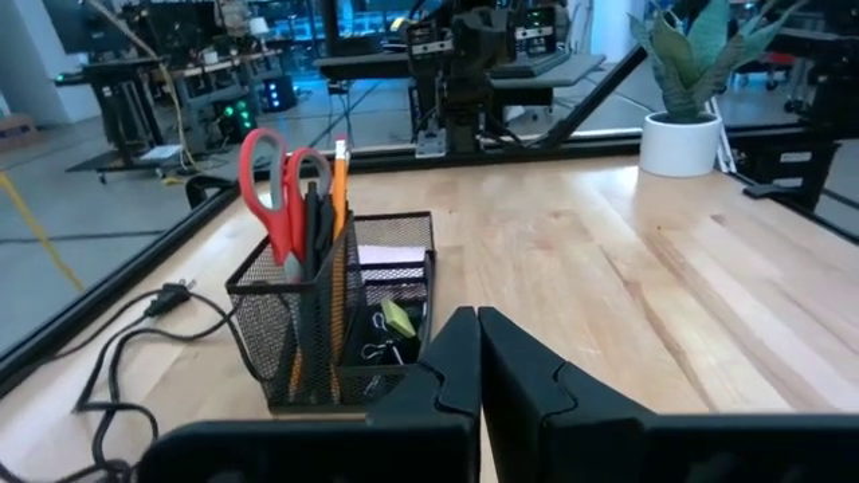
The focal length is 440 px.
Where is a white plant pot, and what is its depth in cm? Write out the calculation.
Location: (678, 145)
Opposite edges: (679, 176), (681, 124)
Span in pixels = √((681 − 679)² + (176 − 124)²) = 52 px
Real span ≈ 7.1 cm
Distance from the camera = focal length × real span / span in pixels = 440 × 7.1 / 52 = 60.1 cm
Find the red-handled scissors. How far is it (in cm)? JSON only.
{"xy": [282, 215], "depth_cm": 28.6}
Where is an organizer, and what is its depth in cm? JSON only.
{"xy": [305, 324], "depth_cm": 26.0}
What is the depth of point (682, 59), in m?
0.551
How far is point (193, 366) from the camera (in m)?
0.328
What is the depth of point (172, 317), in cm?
39.2
